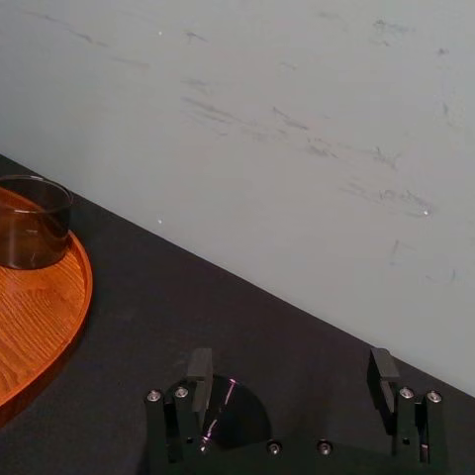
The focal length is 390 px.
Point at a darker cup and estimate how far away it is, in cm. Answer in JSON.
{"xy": [25, 222], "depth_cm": 31.2}
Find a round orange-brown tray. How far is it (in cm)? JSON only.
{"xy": [21, 317], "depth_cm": 28.9}
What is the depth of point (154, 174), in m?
0.450
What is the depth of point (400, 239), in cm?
39.4
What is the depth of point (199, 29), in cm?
38.1
